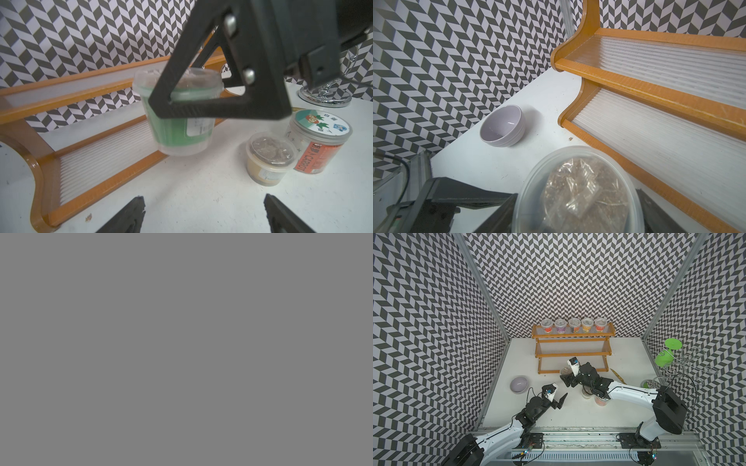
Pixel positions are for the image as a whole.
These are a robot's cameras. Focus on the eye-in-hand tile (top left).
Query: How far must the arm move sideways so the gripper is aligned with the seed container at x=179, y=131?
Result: For the seed container at x=179, y=131: 1.4 centimetres to the left.
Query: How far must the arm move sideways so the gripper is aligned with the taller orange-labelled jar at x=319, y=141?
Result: For the taller orange-labelled jar at x=319, y=141: 19.6 centimetres to the right.
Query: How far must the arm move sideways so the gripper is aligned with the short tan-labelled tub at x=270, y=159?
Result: For the short tan-labelled tub at x=270, y=159: 11.7 centimetres to the right.
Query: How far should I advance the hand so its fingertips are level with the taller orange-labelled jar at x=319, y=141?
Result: Around 11.0 centimetres to go.
